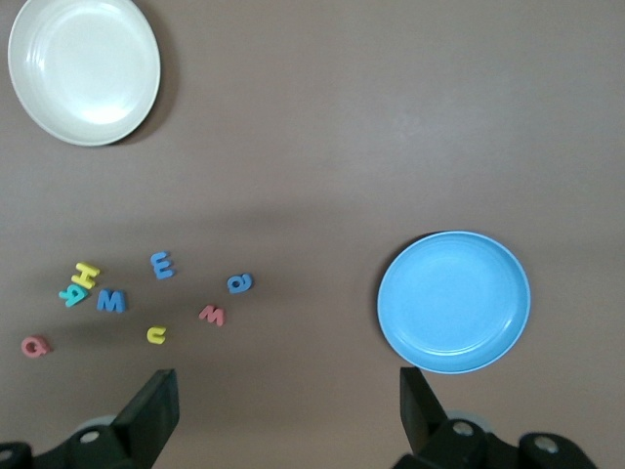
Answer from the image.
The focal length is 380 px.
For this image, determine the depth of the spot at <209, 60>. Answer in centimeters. 48.9 cm
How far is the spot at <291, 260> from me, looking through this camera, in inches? 20.7 in
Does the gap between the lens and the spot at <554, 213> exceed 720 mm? no
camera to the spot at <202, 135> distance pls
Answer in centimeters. 50.6 cm
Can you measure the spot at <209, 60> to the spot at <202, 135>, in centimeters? 9.6 cm
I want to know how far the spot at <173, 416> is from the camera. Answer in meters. 0.146 m
